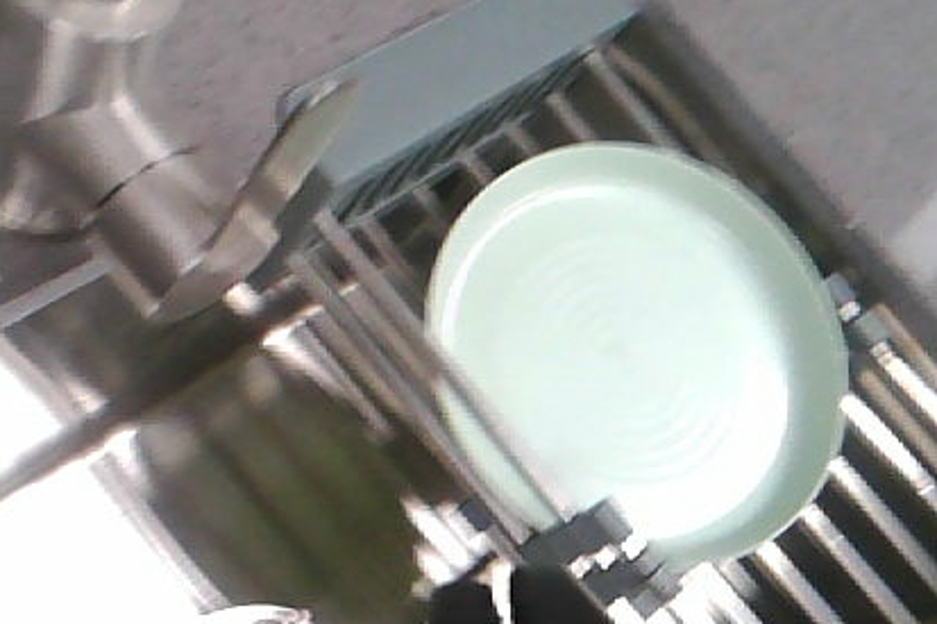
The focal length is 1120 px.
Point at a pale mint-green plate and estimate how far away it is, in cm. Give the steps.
Position in the image: (640, 321)
Endpoints: (513, 168), (798, 510)
Size in pixels = √((798 − 513)² + (510 − 168)²) = 445 px
True size ≈ 17.7 cm
Depth = focal length × true size ÷ size in pixels = 1120 × 17.7 ÷ 445 = 44.5 cm
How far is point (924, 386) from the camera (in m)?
0.490
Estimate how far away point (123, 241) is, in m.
0.279
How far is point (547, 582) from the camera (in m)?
0.108
